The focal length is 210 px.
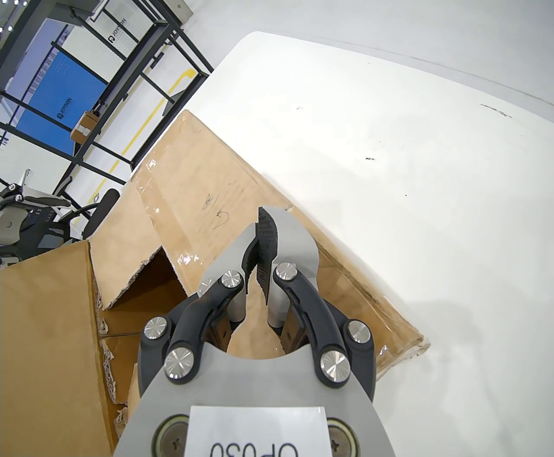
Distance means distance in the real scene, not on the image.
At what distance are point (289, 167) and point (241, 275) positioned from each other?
0.28m

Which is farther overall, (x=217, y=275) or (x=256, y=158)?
(x=256, y=158)

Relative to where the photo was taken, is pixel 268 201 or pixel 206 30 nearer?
pixel 268 201

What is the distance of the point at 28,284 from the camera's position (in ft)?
0.82

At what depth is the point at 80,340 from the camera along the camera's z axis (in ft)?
0.68

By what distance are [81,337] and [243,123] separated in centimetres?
43.0

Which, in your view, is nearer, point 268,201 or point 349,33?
point 268,201

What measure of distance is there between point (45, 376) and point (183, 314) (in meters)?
0.25

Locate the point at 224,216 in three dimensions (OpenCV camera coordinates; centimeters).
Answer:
(-2.9, -0.7, 15.8)

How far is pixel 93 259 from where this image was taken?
27.3 centimetres

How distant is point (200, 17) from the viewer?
258.4cm

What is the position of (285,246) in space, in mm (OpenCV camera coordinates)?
(10, 10, 97)

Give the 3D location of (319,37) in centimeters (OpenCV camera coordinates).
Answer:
(38.9, -126.7, 129.2)

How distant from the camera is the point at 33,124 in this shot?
261.6cm

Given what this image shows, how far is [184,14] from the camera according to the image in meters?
2.78

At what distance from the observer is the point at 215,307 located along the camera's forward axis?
75 mm

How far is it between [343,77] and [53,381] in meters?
0.54

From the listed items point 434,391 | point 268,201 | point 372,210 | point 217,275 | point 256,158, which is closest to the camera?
point 217,275

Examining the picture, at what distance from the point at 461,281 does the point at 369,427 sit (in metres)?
0.22

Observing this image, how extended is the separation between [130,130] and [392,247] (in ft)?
10.01

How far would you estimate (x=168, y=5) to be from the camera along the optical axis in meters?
2.62

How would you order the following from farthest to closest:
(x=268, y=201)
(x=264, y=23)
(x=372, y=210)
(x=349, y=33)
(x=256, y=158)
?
(x=264, y=23) → (x=349, y=33) → (x=256, y=158) → (x=372, y=210) → (x=268, y=201)

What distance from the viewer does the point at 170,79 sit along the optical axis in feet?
7.62
